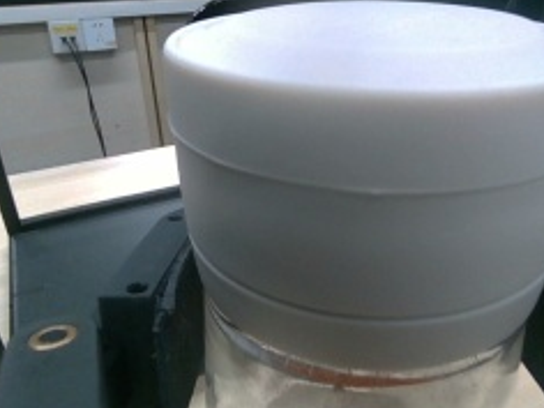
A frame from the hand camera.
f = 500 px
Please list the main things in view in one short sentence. In view are a clear container with a white lid, black equipment parts, a light-coloured surface, and a wall socket with a cable.
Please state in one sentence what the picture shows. The picture shows a close view of a transparent container with a large white lid, beside black equipment, with a wall socket in the background.
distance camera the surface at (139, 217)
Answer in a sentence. The camera is separated from the surface at (139, 217) by 18.1 inches.
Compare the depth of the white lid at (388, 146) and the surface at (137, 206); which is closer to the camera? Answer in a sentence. Checking the white lid at (388, 146) against the surface at (137, 206), the one with less depth is the white lid at (388, 146).
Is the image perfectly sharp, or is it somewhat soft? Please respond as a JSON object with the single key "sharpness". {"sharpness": "somewhat soft"}
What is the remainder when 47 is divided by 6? The remainder is 5.
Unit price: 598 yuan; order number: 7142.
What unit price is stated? The stated unit price is 598 yuan.
